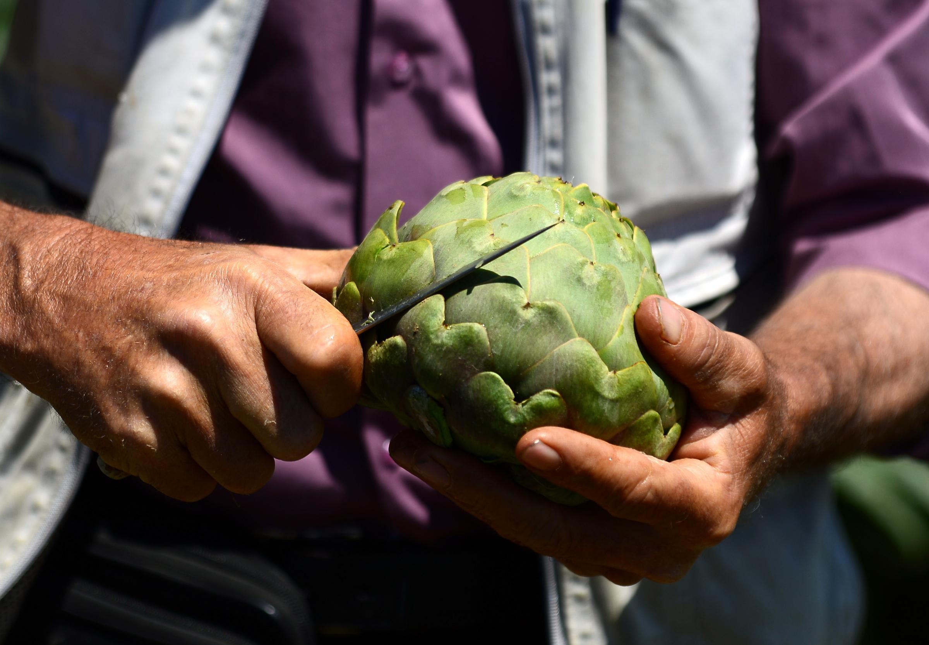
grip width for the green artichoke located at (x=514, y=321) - 4.7 in
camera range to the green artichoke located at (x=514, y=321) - 14.5 in
